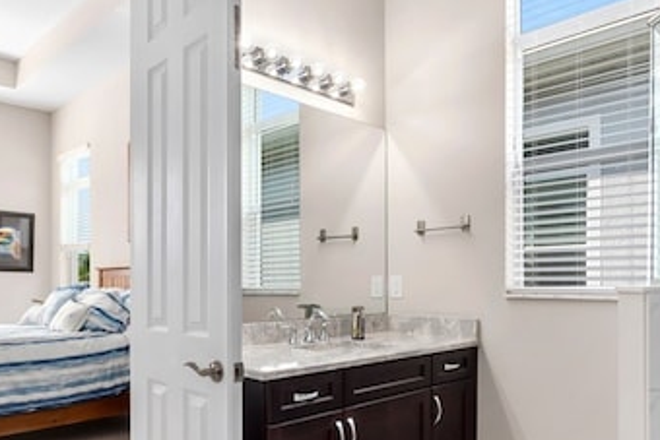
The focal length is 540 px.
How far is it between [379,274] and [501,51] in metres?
1.25

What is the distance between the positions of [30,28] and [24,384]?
10.8 ft

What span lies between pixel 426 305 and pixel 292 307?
2.45ft

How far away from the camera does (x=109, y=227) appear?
5269 mm

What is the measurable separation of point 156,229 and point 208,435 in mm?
712

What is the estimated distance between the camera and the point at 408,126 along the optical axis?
312 centimetres

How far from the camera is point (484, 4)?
2.92 meters

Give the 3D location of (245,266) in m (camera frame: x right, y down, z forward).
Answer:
(-0.41, 0.23, 2.54)

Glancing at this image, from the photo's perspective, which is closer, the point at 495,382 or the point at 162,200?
the point at 162,200

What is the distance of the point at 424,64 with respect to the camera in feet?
10.2

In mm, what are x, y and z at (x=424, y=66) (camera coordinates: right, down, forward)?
(484, -800, 3117)

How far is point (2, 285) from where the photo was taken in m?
5.86

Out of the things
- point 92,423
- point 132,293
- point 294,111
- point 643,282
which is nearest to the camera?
point 132,293

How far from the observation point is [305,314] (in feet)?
8.89

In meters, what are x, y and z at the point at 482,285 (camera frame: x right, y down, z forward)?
(0.74, 0.34, 2.76)

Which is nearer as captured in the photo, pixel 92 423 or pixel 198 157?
pixel 198 157

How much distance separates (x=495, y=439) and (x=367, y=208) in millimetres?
1350

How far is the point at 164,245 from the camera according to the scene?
177 centimetres

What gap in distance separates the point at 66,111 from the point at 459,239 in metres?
5.17

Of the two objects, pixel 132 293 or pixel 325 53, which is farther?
pixel 325 53

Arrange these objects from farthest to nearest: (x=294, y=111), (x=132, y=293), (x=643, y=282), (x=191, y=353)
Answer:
(x=294, y=111) > (x=643, y=282) > (x=132, y=293) > (x=191, y=353)

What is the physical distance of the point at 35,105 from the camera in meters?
6.15

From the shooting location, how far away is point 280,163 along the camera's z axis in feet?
9.18
